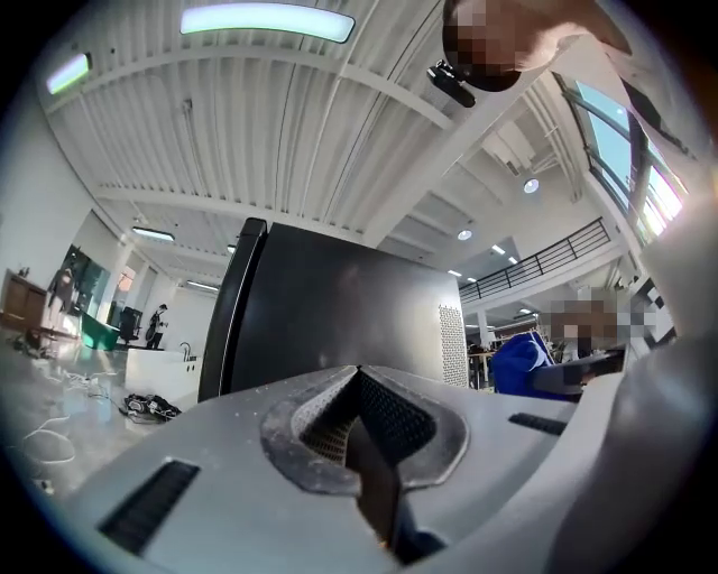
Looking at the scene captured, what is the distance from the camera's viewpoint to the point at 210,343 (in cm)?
13.9

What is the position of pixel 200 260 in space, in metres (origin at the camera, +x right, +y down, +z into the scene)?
(-4.032, -0.604, 3.429)

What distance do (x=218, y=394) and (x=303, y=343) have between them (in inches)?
4.17

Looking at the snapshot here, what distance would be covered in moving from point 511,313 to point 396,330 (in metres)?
8.384

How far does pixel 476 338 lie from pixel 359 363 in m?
8.574

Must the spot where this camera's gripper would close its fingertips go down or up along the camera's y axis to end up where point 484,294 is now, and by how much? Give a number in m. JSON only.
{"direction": "down", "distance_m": 0.365}

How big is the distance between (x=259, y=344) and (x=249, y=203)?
2755 mm

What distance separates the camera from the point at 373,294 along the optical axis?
23.3 cm

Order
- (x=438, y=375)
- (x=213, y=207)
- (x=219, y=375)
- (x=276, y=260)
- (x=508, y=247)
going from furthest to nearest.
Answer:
(x=508, y=247) → (x=213, y=207) → (x=438, y=375) → (x=276, y=260) → (x=219, y=375)

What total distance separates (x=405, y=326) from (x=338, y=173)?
2.063 meters

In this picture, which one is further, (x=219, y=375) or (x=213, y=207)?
(x=213, y=207)

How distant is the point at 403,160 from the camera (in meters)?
1.588

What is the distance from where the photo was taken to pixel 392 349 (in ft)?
0.703

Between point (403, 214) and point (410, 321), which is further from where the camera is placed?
point (403, 214)

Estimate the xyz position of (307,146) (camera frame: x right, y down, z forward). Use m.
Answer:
(-0.512, -1.438, 1.446)

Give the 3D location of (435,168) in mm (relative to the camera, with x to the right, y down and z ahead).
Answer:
(765, -1127, 1381)

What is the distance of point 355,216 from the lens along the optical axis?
243.4cm

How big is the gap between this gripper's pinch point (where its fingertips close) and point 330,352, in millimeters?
86

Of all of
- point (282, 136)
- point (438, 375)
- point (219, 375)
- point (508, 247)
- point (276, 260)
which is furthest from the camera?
point (508, 247)

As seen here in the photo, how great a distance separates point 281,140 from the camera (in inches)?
53.34

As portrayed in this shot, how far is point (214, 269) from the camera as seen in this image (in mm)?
3887

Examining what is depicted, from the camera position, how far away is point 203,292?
4.031 meters

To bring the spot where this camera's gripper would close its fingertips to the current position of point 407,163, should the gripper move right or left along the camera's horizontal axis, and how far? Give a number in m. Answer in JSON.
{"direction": "right", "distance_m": 0.552}

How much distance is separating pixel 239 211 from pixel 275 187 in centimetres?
68.4

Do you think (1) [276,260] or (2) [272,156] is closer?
(1) [276,260]

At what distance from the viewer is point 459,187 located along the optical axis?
3.313 m

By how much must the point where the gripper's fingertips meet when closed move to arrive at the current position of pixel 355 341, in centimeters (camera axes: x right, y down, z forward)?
(-1.1, 1.6, 8.9)
